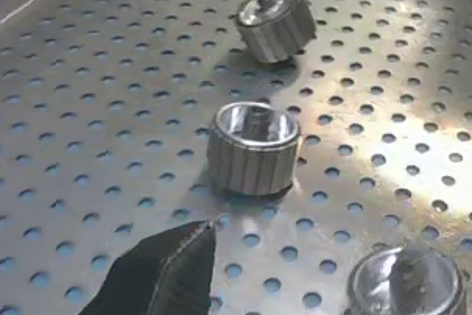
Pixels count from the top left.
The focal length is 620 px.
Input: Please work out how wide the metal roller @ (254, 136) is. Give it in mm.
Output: 32 mm
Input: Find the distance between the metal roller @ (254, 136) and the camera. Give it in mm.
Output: 228 mm
